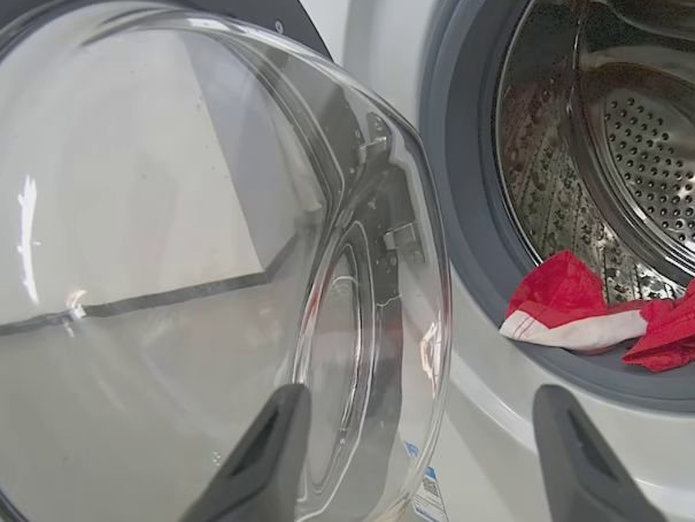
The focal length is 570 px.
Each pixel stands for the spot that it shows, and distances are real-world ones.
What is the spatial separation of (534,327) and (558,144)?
0.986ft

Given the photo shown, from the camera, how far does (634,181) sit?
24.51 inches

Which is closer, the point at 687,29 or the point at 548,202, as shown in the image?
the point at 687,29

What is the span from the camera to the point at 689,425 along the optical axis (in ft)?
1.120

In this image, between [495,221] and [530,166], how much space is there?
16.8 cm

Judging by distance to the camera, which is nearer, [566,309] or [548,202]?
[566,309]

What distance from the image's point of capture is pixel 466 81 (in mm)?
414

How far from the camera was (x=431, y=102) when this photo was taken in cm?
41.9

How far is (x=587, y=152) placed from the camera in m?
0.641

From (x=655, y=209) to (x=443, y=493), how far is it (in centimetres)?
40.0

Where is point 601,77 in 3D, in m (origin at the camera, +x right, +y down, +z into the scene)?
(0.278, -0.200, 0.606)

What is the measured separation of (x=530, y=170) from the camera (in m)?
0.609

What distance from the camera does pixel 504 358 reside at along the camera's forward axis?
0.459 metres

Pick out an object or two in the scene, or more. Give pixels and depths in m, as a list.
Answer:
- clothes (657,317): 0.389 m

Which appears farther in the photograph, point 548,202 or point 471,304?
point 548,202

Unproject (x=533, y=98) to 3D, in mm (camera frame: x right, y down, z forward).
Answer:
(200, -173, 601)

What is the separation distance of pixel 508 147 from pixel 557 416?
1.422 ft

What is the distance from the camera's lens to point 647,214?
0.620 meters
